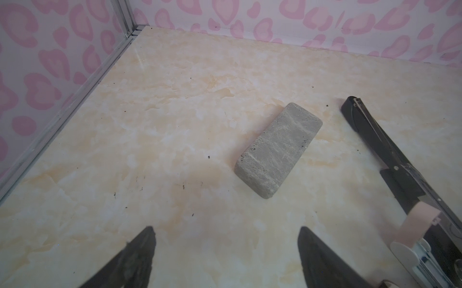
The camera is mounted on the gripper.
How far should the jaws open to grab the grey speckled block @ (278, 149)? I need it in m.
0.064 m, roughly.

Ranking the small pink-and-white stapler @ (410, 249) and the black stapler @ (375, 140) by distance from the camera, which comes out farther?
I'd go with the black stapler.

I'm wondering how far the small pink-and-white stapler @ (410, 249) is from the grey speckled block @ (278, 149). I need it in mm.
The distance is about 181 mm.

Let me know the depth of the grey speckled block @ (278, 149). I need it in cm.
Around 23.8 cm.

